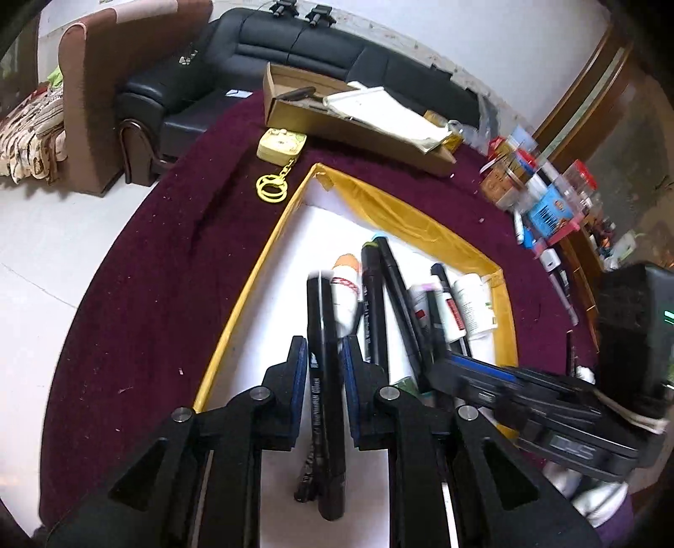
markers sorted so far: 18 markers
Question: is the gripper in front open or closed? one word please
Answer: closed

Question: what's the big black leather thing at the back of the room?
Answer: a sofa

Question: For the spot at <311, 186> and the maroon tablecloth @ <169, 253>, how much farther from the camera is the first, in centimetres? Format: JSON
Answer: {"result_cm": 5.6}

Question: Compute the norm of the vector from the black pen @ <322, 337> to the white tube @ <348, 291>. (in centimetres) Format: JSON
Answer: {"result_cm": 4.2}

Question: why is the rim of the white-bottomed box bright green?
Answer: the rim of that box is actually yellow, not green.

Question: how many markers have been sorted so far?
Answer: 18 markers

